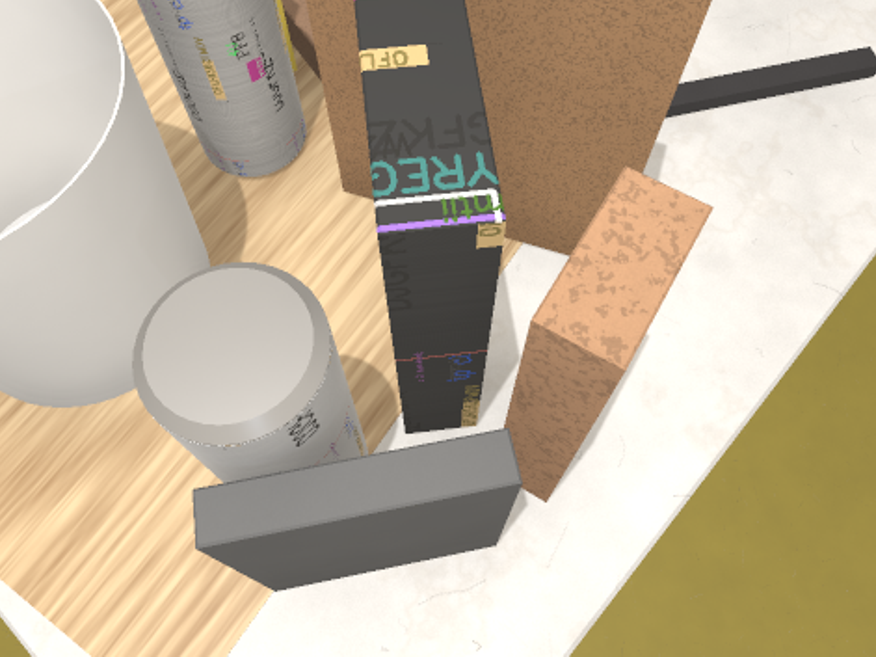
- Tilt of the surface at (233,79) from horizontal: 90°
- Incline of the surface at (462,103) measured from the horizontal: 0°
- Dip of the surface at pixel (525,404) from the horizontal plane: 90°
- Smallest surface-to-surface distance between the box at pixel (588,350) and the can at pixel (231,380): 2.0 inches
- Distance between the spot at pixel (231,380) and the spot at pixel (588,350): 3.6 inches
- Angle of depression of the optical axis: 66°
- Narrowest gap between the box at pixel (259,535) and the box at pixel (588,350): 0.5 inches
